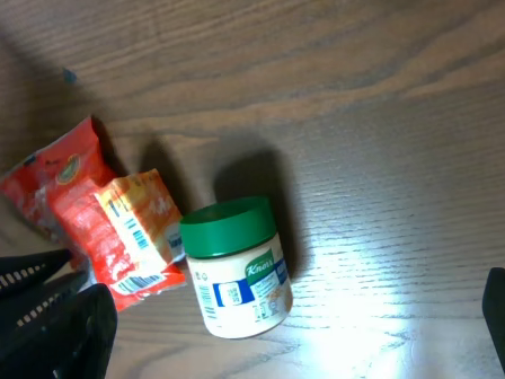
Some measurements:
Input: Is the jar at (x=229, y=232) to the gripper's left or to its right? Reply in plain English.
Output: For alignment with the jar, the direction of travel is left.
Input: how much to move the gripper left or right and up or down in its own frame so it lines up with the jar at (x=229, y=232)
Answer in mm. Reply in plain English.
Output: Aligning the claw with the jar at (x=229, y=232) in the gripper frame takes 39 millimetres left and 58 millimetres down.
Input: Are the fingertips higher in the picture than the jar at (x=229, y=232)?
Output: No.
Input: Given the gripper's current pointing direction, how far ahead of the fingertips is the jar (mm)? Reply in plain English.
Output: The forward offset of the jar from the gripper's fingertips along the gripper's pointing direction is 123 millimetres.
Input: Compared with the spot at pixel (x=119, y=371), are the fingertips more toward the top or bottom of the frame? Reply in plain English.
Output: The fingertips are closer to the top edge than the spot at pixel (x=119, y=371).
